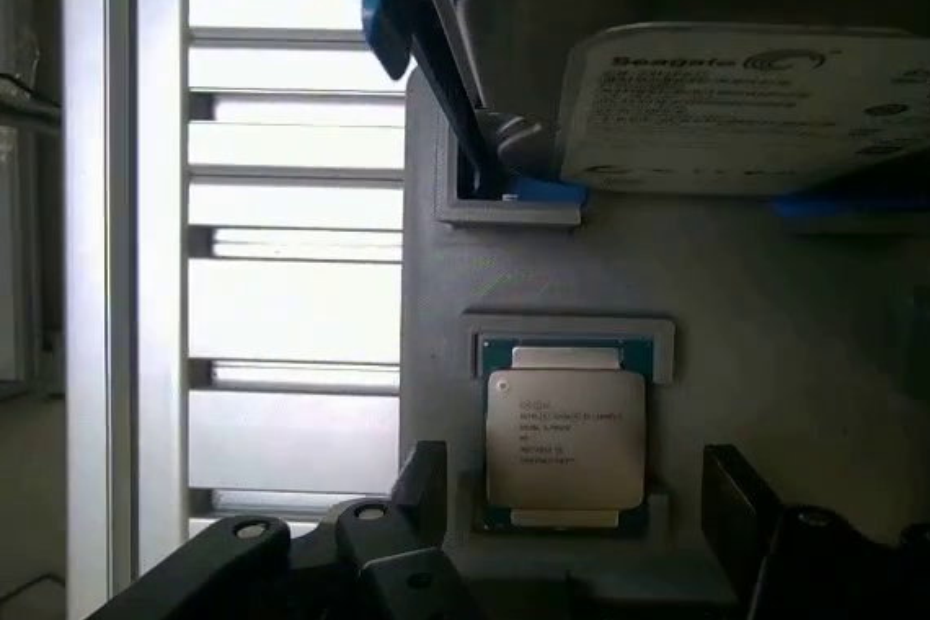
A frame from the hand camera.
Teleop here, how wide is the cpu so I can set the jaws? [cm] Answer: 4 cm
In the actual world, the cpu at (563, 438) is how far from the hard drive at (783, 105)? [cm] Answer: 11 cm
Need the closer of the hard drive and the cpu to the camera. Answer: the hard drive
